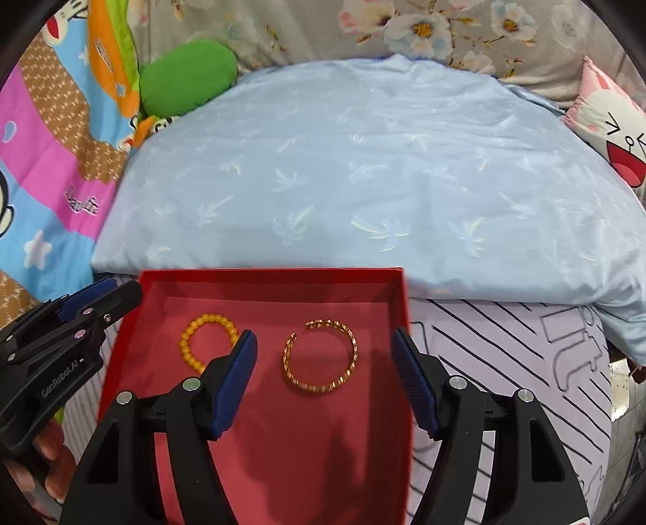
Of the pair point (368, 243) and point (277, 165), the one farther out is point (277, 165).
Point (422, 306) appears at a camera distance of 196 millimetres.
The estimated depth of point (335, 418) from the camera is 158 millimetres.
